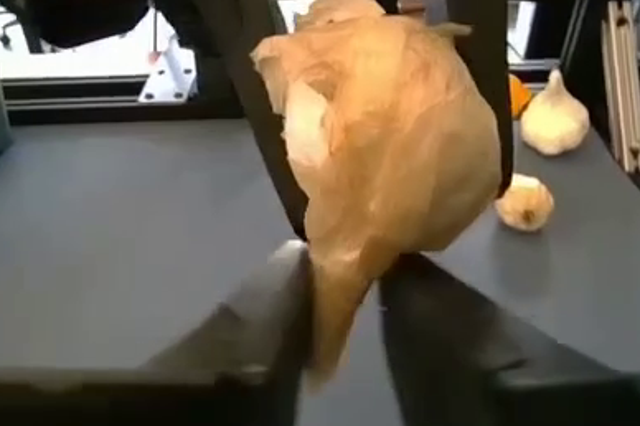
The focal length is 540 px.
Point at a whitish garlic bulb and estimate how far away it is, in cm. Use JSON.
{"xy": [555, 118], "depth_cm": 45.4}
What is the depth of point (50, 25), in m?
0.15
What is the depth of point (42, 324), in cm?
34.5
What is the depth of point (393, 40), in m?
0.08
